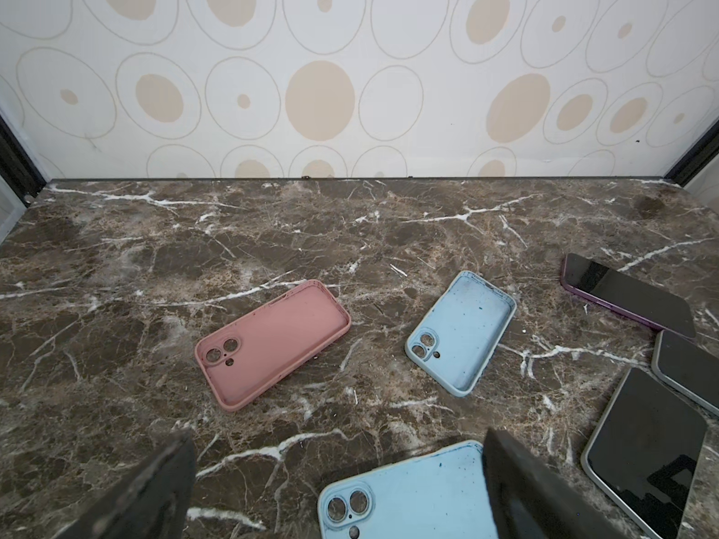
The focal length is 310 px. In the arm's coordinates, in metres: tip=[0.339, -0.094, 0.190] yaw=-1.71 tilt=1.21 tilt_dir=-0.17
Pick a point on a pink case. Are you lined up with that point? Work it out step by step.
Pink case: pixel (273, 342)
Going straight down, the gripper lands at: (313, 527)
Offset right in the image ≈ -0.048 m
Offset up in the image ≈ 0.139 m
Image right, in the arm's axes = (cos(yaw), sin(yaw)) = (cos(-1.71), sin(-1.71)) = (-0.139, -0.990)
Image up, in the arm's axes = (-sin(yaw), cos(yaw)) = (0.990, -0.139)
Move = offset right · image right + offset up · image up = -0.048 · (-0.139, -0.990) + 0.139 · (0.990, -0.139) = (0.144, 0.028) m
Goal = tip + move = (0.339, -0.094) + (0.144, 0.028) = (0.483, -0.066) m
Length of the move = √(0.144² + 0.028²) = 0.147 m
Lined up (within 0.02 m)? 0.147 ≥ 0.02, so no
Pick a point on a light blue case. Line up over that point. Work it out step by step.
Light blue case: pixel (461, 333)
Going straight down, the gripper lands at: (313, 527)
Offset right in the image ≈ 0.155 m
Offset up in the image ≈ 0.159 m
Image right, in the arm's axes = (cos(yaw), sin(yaw)) = (cos(-1.71), sin(-1.71)) = (-0.139, -0.990)
Image up, in the arm's axes = (-sin(yaw), cos(yaw)) = (0.990, -0.139)
Move = offset right · image right + offset up · image up = 0.155 · (-0.139, -0.990) + 0.159 · (0.990, -0.139) = (0.136, -0.176) m
Goal = tip + move = (0.339, -0.094) + (0.136, -0.176) = (0.475, -0.270) m
Length of the move = √(0.136² + (-0.176)²) = 0.222 m
Lined up before moving (within 0.02 m)? 0.222 ≥ 0.02, so no
